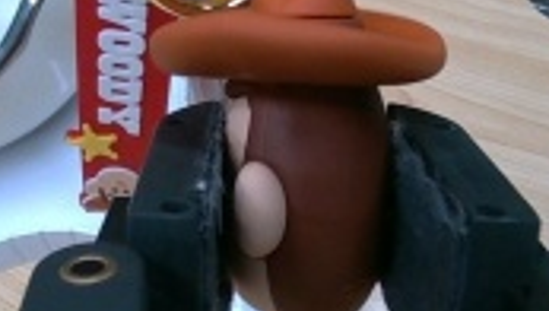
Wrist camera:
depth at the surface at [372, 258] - 9.3 centimeters
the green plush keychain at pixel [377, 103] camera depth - no green plush keychain in this image
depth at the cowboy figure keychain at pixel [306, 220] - 8.8 centimeters
